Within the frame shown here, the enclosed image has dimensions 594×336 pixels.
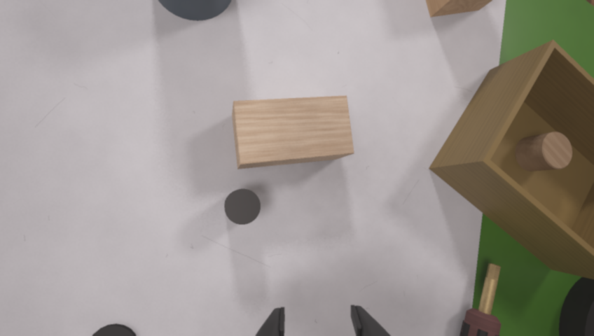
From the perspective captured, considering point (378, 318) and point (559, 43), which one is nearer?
point (378, 318)

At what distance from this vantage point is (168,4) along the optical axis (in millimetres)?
183

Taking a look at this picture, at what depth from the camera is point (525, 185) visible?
23.7 cm

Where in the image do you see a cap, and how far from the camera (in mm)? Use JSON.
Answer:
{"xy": [242, 206], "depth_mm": 162}

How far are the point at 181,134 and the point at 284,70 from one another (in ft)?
0.253

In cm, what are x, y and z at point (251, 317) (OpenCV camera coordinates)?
(-2.7, 8.9, 18.7)

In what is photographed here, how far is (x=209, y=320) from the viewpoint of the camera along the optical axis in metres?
0.182

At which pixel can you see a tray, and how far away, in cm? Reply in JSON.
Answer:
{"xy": [555, 190], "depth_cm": 24.3}

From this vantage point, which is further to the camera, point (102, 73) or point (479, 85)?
point (479, 85)

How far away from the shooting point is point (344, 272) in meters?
0.202

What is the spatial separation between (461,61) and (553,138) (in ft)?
0.269

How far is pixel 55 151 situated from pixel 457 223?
25.6cm

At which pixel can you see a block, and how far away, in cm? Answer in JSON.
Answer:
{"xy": [291, 130], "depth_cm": 17.1}

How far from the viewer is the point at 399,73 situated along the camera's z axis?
22.4 cm

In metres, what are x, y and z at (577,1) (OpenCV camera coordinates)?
(0.240, -0.142, 0.270)

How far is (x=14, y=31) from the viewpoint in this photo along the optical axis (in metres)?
0.172

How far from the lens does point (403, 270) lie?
21.2cm

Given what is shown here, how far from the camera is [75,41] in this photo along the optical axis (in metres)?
0.178

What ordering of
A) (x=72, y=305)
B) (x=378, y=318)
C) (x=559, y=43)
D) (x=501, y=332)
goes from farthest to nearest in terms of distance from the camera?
(x=559, y=43) → (x=501, y=332) → (x=378, y=318) → (x=72, y=305)

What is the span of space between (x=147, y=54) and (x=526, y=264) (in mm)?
298

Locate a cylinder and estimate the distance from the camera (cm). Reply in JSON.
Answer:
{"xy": [543, 152], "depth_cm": 21.6}
